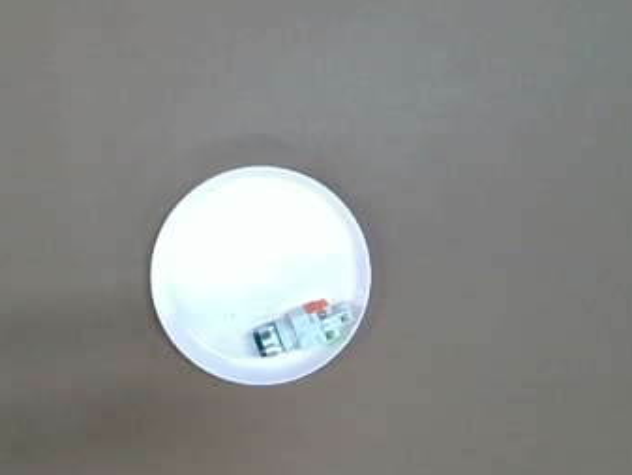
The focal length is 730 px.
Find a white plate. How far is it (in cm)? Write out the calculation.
Pixel: (257, 241)
Edge pixels: (183, 199), (336, 351)
Span in pixels = sqrt((336 - 183)^2 + (351 - 199)^2) = 216 px
True span: about 18.1 cm
Distance = focal length * true span / span in pixels = 730 * 18.1 / 216 = 61.2 cm
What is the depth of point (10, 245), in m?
0.628
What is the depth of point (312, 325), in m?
0.599
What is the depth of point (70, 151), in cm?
61.8
